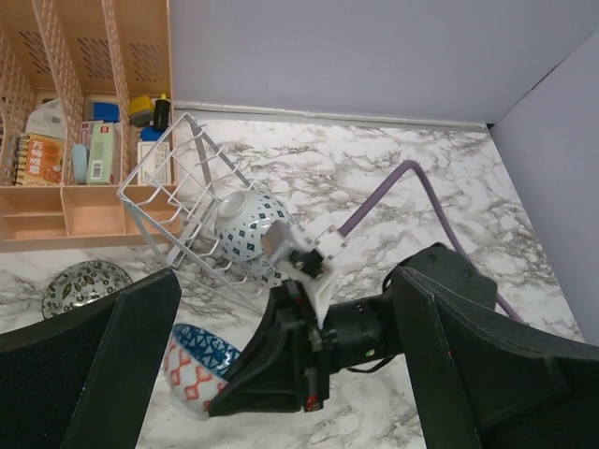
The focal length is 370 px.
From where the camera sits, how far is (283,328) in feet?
0.92

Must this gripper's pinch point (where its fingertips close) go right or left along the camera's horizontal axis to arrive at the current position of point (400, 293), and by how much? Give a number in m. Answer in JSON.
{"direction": "right", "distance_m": 0.044}

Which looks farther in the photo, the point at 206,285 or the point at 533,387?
the point at 206,285

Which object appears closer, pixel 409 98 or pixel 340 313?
pixel 340 313

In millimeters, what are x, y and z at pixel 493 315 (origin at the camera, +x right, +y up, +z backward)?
(49, -22, -93)

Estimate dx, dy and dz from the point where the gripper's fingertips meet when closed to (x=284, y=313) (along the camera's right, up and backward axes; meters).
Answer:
(-0.007, -0.048, -0.140)

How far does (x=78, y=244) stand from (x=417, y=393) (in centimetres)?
60.2

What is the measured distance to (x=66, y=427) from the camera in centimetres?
7.9

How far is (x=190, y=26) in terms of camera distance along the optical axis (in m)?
0.62

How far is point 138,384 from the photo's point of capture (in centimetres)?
11.2

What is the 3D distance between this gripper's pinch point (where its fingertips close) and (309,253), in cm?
11.6

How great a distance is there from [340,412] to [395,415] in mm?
99

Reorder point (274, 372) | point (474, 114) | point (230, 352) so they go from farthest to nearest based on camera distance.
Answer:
point (474, 114)
point (230, 352)
point (274, 372)

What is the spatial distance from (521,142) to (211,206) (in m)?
0.83

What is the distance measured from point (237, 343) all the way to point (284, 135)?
1.478 ft

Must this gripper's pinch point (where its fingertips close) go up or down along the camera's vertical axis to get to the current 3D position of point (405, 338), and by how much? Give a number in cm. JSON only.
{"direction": "down", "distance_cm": 2.1}

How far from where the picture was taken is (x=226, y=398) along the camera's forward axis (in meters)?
0.31

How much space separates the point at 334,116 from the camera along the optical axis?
867mm

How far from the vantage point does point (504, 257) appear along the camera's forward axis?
0.83 metres

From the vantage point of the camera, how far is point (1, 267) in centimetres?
54.6

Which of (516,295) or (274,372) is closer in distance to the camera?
(274,372)

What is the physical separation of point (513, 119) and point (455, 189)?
0.31 metres

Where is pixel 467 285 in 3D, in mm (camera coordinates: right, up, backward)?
(118, -40, -263)

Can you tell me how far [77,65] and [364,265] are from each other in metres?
0.63

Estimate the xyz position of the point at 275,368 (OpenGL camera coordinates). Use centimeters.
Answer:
(-2.2, -11.4, -30.0)

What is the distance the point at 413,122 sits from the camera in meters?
0.94

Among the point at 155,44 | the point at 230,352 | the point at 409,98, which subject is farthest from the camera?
the point at 409,98
